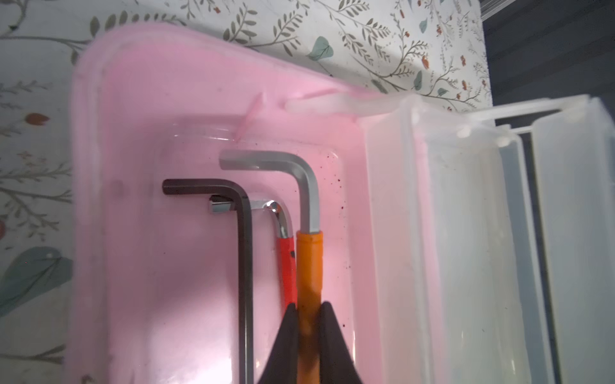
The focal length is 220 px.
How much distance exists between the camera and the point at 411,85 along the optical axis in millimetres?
260

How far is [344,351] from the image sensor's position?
68mm

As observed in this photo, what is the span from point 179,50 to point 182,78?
1.1 centimetres

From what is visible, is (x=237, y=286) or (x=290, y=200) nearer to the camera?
(x=237, y=286)

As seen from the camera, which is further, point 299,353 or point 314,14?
point 314,14

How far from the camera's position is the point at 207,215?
0.127 meters

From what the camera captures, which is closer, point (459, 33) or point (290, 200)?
point (290, 200)

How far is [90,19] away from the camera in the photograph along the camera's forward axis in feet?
0.366

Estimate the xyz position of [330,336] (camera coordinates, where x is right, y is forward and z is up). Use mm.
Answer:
(8, 73, -46)

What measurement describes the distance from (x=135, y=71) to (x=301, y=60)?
0.140 meters

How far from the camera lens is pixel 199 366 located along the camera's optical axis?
0.119 meters

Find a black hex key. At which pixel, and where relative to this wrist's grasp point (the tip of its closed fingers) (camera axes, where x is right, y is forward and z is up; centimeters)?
[244, 266], offset (-3.6, 3.0, 1.1)

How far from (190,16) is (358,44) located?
154 millimetres

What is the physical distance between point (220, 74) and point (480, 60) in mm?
487

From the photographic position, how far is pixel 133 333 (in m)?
0.106

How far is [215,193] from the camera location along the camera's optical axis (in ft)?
0.399

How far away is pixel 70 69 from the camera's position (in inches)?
4.17

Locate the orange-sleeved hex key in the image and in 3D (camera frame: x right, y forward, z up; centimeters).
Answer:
(309, 263), at (0.1, 8.7, -2.7)

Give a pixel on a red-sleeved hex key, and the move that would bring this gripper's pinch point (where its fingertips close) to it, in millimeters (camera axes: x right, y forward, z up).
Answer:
[287,266], offset (-13, 47, 6)

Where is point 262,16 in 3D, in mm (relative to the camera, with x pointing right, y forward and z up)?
(-34, 164, 125)
